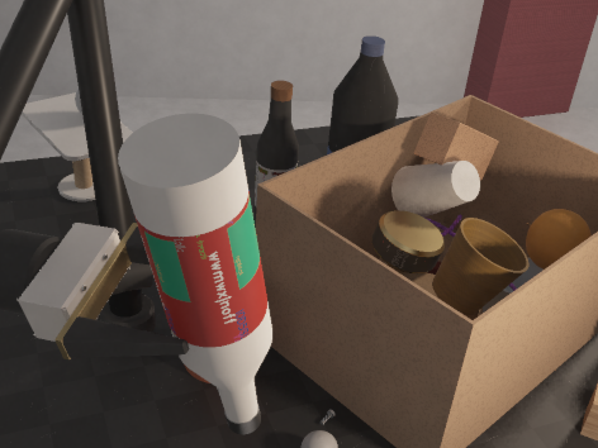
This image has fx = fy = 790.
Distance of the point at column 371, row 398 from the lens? approximately 87.0 centimetres
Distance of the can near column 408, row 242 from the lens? approximately 92.2 centimetres
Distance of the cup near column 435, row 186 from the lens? approximately 98.6 centimetres
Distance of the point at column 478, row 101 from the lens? approximately 111.2 centimetres
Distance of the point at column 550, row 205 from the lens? approximately 108.2 centimetres
